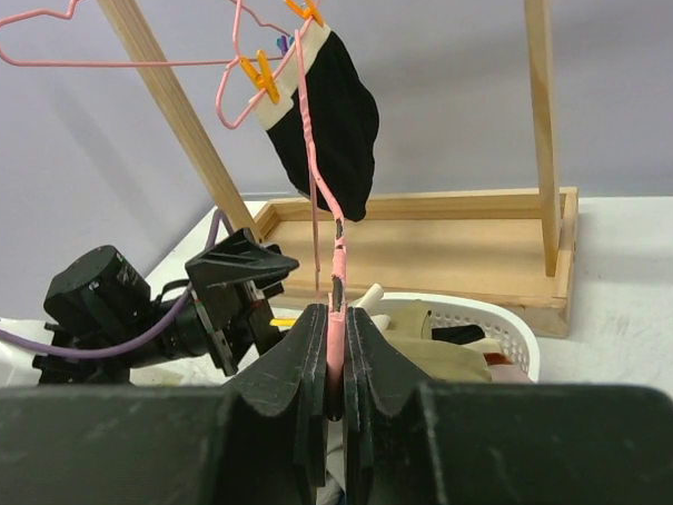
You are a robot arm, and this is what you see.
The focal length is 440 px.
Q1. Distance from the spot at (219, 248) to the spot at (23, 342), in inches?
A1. around 6.7 inches

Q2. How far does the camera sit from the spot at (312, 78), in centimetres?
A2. around 57.9 centimetres

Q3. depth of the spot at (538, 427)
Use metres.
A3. around 0.031 metres

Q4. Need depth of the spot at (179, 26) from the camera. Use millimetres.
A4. around 851 millimetres

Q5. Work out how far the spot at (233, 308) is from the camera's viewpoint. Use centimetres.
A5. around 36.3 centimetres

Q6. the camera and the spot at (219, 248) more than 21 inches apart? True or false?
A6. false

